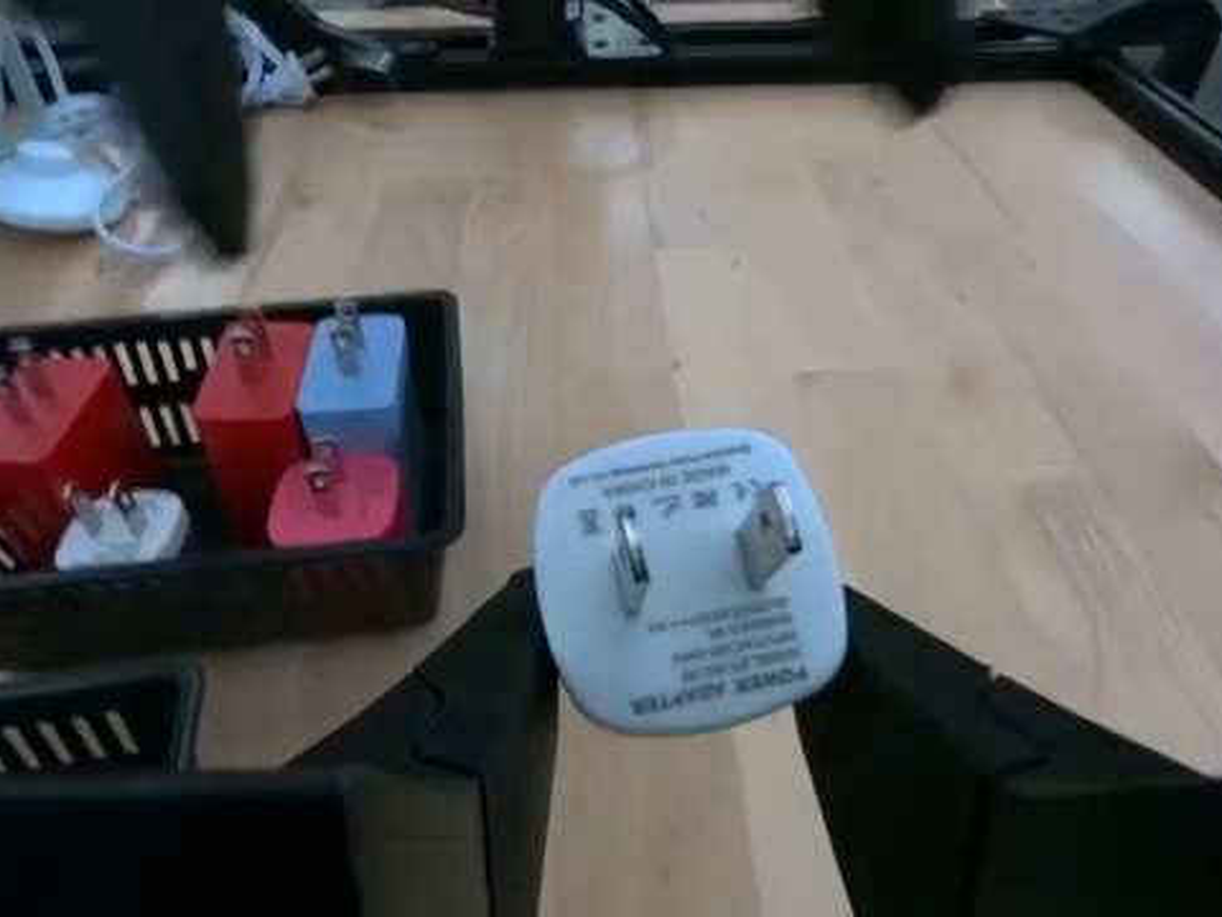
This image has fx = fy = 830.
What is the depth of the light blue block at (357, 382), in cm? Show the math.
Physical span: about 3.0 cm
Opposite edges: (303, 378), (407, 387)
Span in the image = sqrt((407 - 303)^2 + (387 - 378)^2) = 104 px
Depth = focal length * physical span / span in the image = 830 * 3.0 / 104 = 23.9 cm
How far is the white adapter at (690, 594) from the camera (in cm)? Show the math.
Physical span: about 3.0 cm
Opposite edges: (651, 437), (723, 727)
Span in the image = sqrt((723 - 651)^2 + (727 - 437)^2) = 299 px
Depth = focal length * physical span / span in the image = 830 * 3.0 / 299 = 8.3 cm
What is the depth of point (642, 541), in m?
0.083
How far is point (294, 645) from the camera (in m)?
0.236
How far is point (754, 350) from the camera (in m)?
0.337
